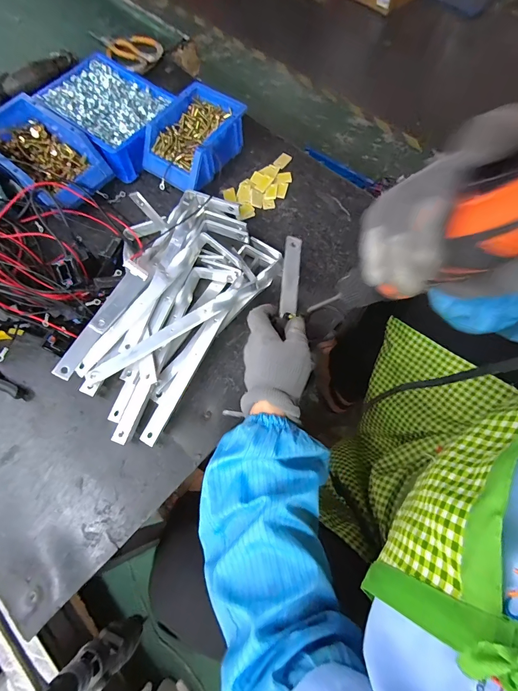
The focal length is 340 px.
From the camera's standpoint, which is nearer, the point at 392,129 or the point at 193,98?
the point at 193,98

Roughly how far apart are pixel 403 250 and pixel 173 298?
331 mm

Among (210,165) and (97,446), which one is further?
(210,165)

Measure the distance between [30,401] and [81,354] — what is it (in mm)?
88

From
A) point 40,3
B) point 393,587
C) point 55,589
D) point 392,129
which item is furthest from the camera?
point 392,129

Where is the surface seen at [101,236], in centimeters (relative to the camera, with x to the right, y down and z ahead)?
(-24.0, -16.6, 51.7)

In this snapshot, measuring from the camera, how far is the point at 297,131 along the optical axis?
1.782 m

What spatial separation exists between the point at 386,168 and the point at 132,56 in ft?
4.069

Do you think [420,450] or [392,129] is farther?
[392,129]

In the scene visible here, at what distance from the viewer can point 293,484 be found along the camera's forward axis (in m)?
0.305

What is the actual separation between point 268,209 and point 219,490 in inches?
16.50

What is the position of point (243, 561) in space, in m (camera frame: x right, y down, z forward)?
(-0.013, 0.178, 0.280)

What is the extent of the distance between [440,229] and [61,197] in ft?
1.768

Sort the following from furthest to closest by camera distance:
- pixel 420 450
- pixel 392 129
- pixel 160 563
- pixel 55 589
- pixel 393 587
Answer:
pixel 392 129 → pixel 160 563 → pixel 420 450 → pixel 55 589 → pixel 393 587

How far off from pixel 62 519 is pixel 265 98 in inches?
81.53

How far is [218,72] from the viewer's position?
70.15 inches

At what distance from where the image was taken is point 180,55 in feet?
2.256

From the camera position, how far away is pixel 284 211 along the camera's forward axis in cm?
53.5

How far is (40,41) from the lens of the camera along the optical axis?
698 mm

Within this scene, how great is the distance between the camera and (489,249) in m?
0.166

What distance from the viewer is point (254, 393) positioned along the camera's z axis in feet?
1.083

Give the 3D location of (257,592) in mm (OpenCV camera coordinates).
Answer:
(-1, 192, 264)

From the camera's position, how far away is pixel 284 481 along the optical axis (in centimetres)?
30.5
